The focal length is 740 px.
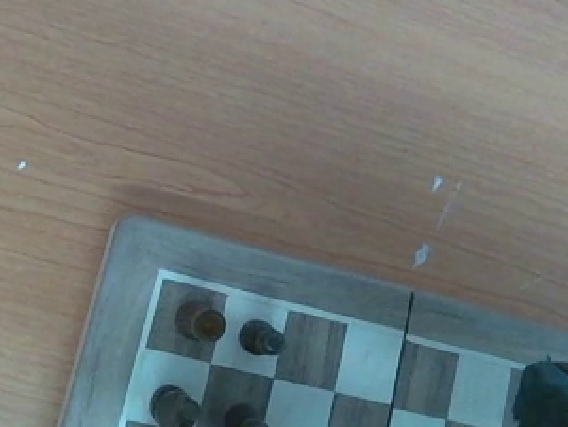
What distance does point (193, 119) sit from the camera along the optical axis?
0.357 meters

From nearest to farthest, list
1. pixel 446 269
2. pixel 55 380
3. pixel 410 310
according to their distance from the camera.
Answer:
pixel 55 380, pixel 410 310, pixel 446 269

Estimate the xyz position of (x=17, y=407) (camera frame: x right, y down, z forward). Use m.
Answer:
(-0.117, 0.085, 0.323)

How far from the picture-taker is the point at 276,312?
0.340 meters

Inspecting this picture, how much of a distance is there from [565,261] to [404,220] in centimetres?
9.8

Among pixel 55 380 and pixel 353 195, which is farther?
pixel 353 195

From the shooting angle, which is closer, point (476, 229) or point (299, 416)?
point (299, 416)

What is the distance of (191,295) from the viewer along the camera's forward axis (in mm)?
328

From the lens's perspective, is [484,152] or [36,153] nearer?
[36,153]

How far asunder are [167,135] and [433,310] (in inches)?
5.98

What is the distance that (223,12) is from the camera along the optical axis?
0.365 metres

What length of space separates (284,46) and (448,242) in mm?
133

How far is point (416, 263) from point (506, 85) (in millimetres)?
114

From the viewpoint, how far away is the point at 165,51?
0.354 m

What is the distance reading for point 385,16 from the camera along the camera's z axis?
0.396m

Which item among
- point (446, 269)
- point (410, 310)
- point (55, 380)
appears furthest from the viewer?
point (446, 269)

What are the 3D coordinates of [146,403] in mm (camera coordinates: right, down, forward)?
(-59, 80, 319)

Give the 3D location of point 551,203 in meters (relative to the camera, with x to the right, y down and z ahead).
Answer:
(0.146, -0.007, 0.423)

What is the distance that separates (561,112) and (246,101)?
0.605 ft

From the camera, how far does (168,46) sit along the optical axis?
354 millimetres

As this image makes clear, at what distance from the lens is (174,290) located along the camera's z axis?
1.067 ft

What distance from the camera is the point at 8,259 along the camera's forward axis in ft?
1.064

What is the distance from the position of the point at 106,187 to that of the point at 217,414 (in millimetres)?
113
